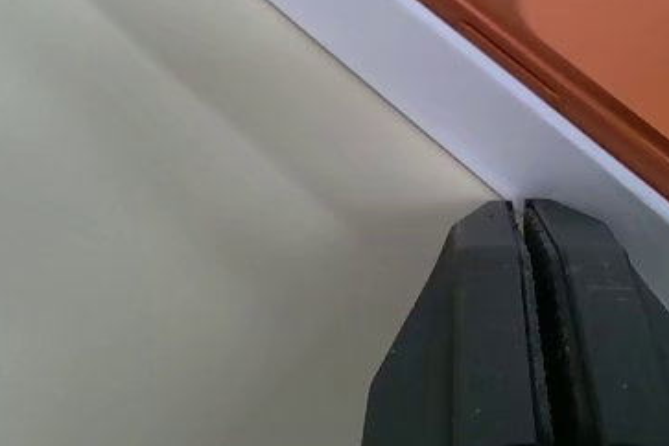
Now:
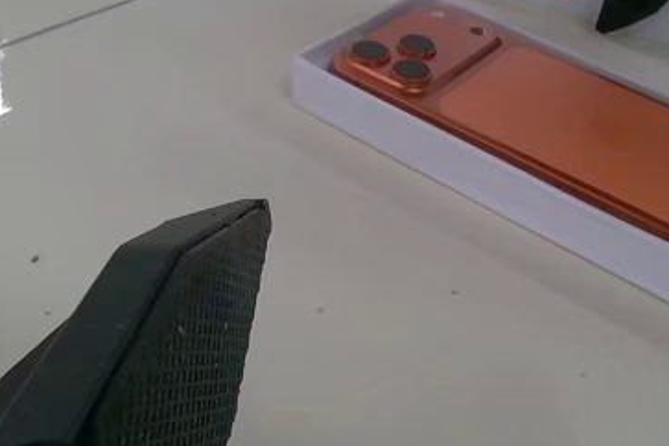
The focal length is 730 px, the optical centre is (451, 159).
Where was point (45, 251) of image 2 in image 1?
out of view
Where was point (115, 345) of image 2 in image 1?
on the gripper
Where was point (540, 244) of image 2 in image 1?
out of view
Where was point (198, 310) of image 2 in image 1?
on the gripper
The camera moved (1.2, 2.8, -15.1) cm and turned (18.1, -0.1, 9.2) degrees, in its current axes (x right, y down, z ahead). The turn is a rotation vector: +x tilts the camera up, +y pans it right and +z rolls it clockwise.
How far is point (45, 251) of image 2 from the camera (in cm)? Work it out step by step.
Match in image 1: out of view, so can't triangulate
Depth ≈ 19.7 cm
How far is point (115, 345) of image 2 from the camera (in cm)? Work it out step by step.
Match in image 1: it moves with the camera, so can't triangulate
Depth ≈ 6.2 cm
